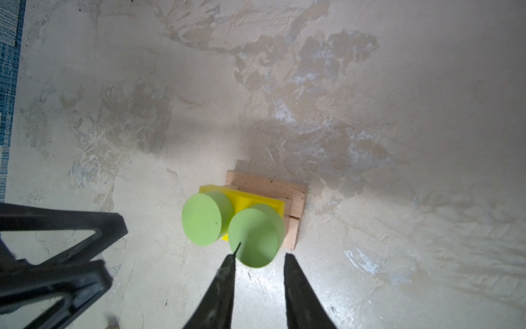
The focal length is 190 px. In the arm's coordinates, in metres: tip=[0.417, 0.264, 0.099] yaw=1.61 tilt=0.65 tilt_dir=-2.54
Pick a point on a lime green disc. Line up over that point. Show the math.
Lime green disc: pixel (207, 209)
Going straight down, the gripper lands at: (259, 265)
Offset right in the image ≈ -0.034 m
Offset up in the image ≈ 0.025 m
Image right, in the arm's axes = (cos(yaw), sin(yaw)) = (cos(1.61), sin(1.61)) = (-0.039, 0.999)
Image up, in the arm's axes = (-sin(yaw), cos(yaw)) = (-0.999, -0.039)
Move = offset right · image right + offset up · image up = -0.034 · (-0.039, 0.999) + 0.025 · (-0.999, -0.039) = (-0.024, -0.035) m
Goal = tip + move = (0.417, 0.264) + (-0.024, -0.035) = (0.393, 0.229) m
Distance to move = √((-0.024)² + (-0.035)²) = 0.042 m
Lined up to begin with (within 0.02 m)? 0.042 ≥ 0.02, so no
